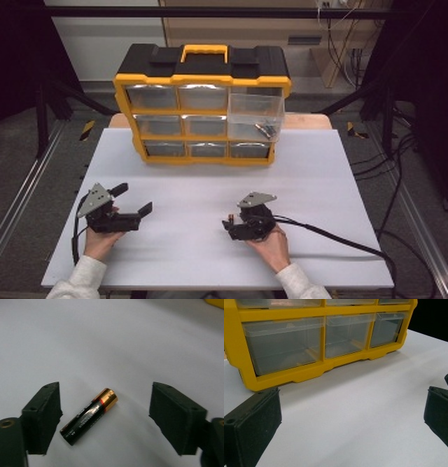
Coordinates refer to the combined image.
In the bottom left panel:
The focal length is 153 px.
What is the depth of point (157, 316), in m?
0.172
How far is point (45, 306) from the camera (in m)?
0.200
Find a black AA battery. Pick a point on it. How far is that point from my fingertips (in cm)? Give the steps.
Where the fingertips would meet: pixel (104, 391), depth ≈ 11.2 cm
Black AA battery: pixel (90, 416), depth ≈ 10.9 cm
Forward = object depth - fingertip depth = 10.9 - 11.2 = -0.3 cm
Right of the fingertips ≈ -1.0 cm
Down from the fingertips ≈ 1.7 cm
Distance = √(forward² + right² + down²) = √((-0.3)² + (-1.0)² + 1.7²) = 2.0 cm
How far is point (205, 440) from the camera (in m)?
0.063
